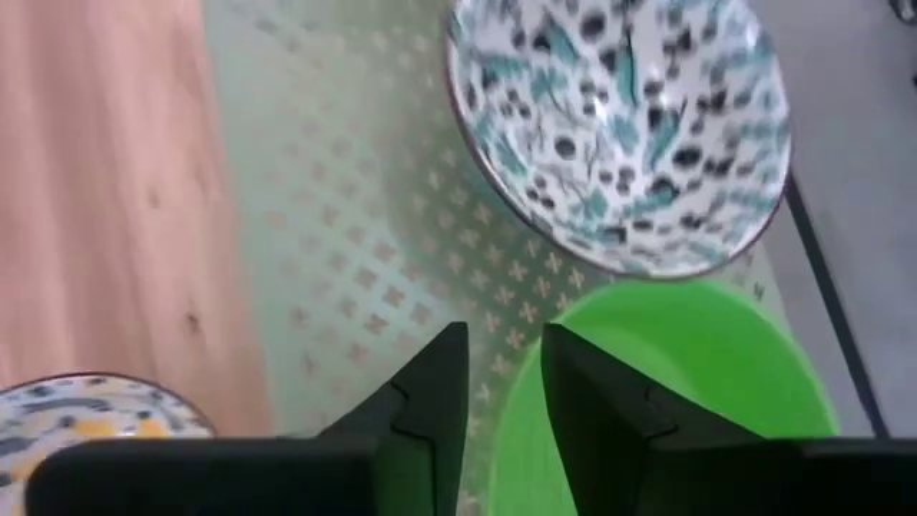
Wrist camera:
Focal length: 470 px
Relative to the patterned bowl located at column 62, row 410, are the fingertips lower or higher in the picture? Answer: Higher
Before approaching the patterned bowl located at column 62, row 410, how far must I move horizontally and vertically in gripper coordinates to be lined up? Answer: Left: 0.193 m, down: 0.082 m
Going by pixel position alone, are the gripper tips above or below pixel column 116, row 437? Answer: Above
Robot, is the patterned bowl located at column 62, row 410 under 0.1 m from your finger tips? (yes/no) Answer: No
